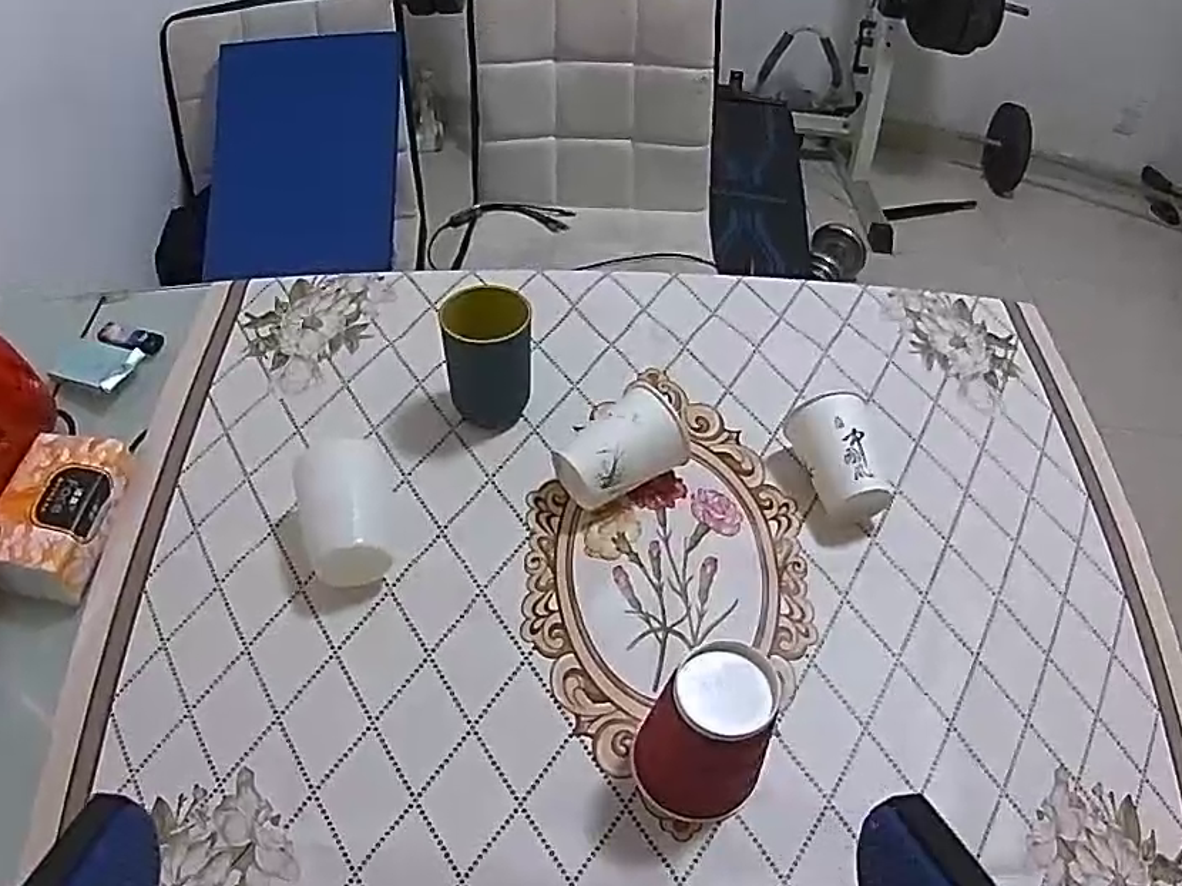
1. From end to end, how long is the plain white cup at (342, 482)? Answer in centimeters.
approximately 11.0cm
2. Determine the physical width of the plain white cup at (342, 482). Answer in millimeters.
approximately 68mm
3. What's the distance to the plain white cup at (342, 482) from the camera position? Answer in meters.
approximately 0.633m
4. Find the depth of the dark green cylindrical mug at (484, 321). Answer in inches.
approximately 27.5in
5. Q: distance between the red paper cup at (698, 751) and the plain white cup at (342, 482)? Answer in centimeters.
approximately 32.0cm
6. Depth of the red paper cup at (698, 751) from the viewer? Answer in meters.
approximately 0.476m
